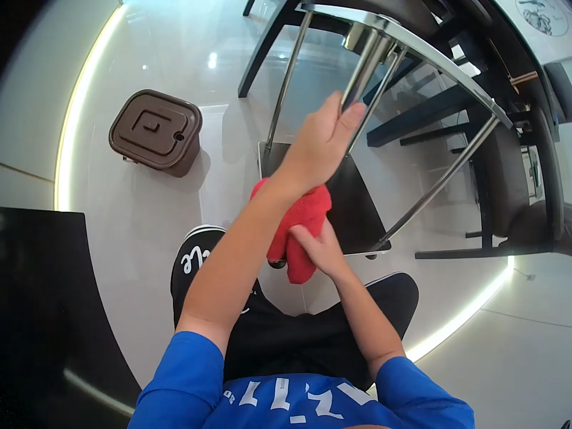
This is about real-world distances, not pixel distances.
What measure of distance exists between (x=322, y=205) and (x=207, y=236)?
0.641ft

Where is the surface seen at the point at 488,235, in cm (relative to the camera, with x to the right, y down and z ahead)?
(69.8, 7.1, 51.6)

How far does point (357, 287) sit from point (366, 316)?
61 millimetres

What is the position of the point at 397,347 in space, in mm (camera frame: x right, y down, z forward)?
(212, 267, 333)

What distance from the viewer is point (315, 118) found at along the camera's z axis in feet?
0.72

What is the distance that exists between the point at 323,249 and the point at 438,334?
3.991 ft

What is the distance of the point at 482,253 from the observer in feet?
1.84

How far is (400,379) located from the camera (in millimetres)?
228

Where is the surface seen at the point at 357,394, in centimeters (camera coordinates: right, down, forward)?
(10.1, 28.3, 24.4)

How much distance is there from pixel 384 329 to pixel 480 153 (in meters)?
0.69

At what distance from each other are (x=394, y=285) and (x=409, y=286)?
0.04 metres

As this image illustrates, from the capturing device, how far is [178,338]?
22.0 cm

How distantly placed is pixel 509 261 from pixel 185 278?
10.237 ft

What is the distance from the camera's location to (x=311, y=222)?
12.72 inches

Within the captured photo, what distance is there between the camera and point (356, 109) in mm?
200

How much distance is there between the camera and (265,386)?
25.5cm

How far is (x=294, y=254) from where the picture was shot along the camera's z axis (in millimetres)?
371

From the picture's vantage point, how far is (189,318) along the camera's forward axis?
0.24m
